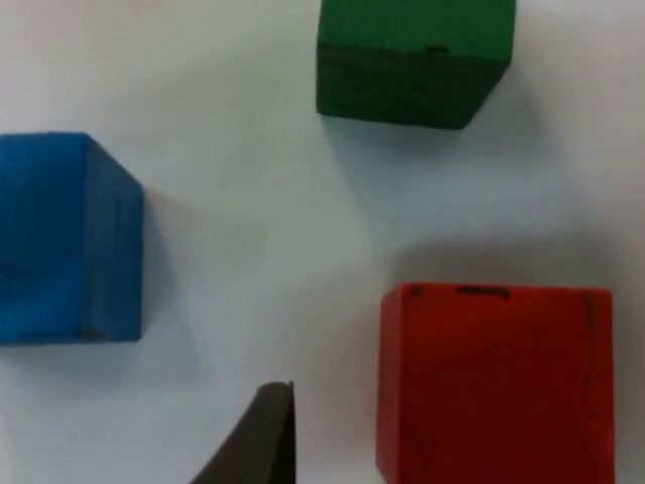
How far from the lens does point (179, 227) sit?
0.624 ft

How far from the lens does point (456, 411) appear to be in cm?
13.5

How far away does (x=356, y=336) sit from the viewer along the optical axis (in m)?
0.19

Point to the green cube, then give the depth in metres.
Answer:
(413, 57), 0.153 metres

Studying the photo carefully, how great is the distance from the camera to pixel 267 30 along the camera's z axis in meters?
0.20

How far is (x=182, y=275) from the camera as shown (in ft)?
0.62

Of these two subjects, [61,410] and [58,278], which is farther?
[61,410]

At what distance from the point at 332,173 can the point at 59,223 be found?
0.274 ft

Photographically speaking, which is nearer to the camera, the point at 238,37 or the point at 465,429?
the point at 465,429

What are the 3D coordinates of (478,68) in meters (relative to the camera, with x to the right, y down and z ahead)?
(0.039, -0.048, 0.154)

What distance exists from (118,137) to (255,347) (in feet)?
0.26

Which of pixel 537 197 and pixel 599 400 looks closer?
pixel 599 400

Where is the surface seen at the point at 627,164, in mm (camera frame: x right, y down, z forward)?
(96, -30, 194)

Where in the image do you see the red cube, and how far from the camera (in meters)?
(496, 382), 0.136 meters

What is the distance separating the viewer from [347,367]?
18.4 centimetres

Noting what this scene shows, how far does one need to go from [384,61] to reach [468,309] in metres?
0.07

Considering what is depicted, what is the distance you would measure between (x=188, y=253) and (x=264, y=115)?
5.0 centimetres

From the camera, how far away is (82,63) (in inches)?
7.78

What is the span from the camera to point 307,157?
19.4cm
